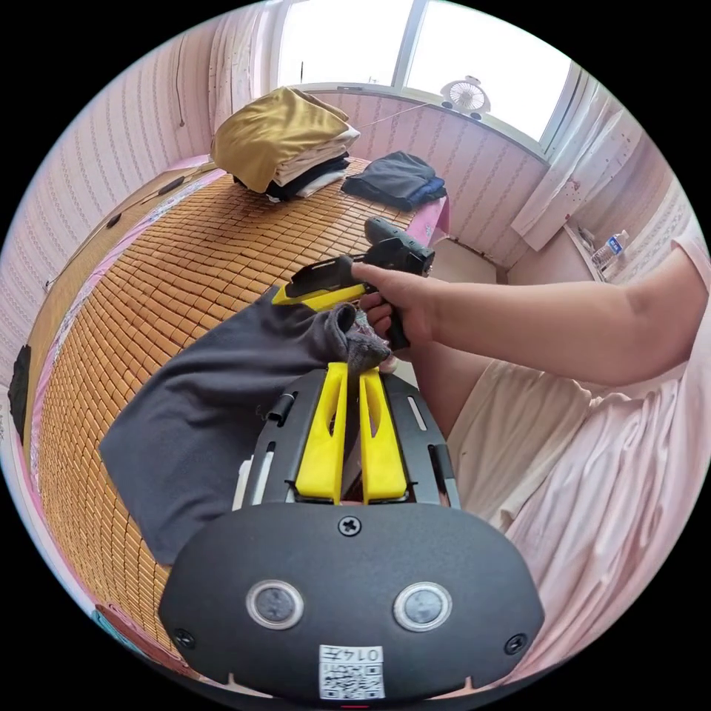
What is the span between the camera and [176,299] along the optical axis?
0.42 meters

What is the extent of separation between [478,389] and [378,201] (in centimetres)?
80.9

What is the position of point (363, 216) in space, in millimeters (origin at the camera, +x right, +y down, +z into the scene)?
(15, -520, 639)

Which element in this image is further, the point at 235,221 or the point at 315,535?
the point at 235,221

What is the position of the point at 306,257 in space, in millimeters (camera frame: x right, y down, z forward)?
(-144, -289, 523)

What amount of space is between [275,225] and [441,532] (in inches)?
30.92

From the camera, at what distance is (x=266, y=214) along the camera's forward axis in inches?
23.49

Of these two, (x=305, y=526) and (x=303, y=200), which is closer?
(x=305, y=526)

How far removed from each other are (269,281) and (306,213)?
35.1cm

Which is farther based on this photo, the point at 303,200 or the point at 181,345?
the point at 303,200

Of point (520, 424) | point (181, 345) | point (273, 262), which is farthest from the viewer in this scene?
point (273, 262)

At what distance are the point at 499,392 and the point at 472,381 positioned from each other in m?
0.04

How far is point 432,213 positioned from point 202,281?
3.150 feet

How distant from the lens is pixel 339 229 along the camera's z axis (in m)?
0.59

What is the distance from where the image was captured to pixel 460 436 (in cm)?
26.7

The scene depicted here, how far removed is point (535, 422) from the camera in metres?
0.21

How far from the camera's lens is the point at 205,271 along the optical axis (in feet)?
1.53

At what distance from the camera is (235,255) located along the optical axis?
1.639 ft

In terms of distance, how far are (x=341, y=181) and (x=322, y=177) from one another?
10.5 cm

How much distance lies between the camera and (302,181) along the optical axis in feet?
2.00

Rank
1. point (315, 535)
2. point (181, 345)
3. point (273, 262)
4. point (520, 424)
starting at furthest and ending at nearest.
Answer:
point (273, 262), point (181, 345), point (520, 424), point (315, 535)

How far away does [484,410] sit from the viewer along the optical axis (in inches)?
10.30

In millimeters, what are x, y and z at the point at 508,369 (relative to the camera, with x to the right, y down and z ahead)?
(227, 11, 268)
